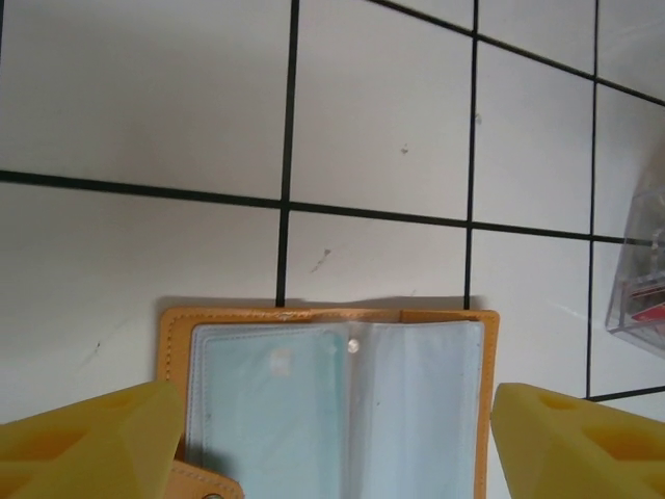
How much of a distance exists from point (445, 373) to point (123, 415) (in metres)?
0.147

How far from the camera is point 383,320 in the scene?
0.186 meters

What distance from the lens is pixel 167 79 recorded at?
0.496 ft

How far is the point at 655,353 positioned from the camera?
27.8 centimetres

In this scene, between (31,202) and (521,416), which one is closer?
(521,416)

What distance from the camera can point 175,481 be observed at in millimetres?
139

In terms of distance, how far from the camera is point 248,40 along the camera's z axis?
164 millimetres

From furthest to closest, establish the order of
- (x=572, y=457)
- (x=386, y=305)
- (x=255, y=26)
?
(x=386, y=305), (x=255, y=26), (x=572, y=457)

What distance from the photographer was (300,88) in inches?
6.82

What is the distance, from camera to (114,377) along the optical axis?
0.143 meters

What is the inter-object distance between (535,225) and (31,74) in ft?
0.787

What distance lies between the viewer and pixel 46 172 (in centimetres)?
13.5

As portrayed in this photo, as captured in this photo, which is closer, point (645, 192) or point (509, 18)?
point (509, 18)

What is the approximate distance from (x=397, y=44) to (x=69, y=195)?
155mm

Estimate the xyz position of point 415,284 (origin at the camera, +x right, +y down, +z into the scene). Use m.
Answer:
(0.040, 0.015, 0.197)

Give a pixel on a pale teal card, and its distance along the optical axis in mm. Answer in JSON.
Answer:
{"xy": [268, 404], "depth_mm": 160}

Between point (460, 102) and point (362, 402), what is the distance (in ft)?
0.507

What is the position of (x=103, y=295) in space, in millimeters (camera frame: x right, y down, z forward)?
(-79, 15, 142)
